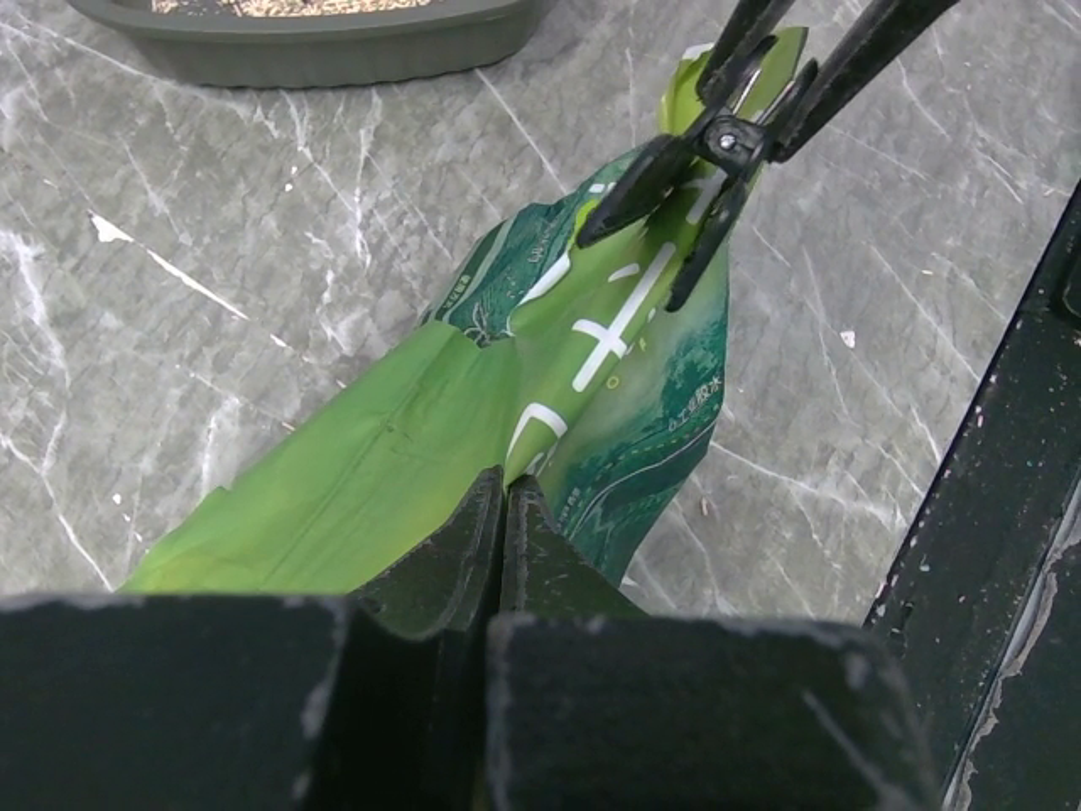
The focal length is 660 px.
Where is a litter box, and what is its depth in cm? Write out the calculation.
Position in the image: (220, 49)
Edges: (134, 43), (524, 43)
Span in pixels = 524 - 134 = 390 px
Actual span ≈ 19.4 cm
Distance from the camera = focal length * actual span / span in pixels = 660 * 19.4 / 390 = 32.8 cm
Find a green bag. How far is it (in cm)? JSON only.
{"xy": [549, 370], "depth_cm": 14.1}
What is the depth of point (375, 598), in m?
0.080
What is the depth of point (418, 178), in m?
0.352
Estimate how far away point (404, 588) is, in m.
0.084
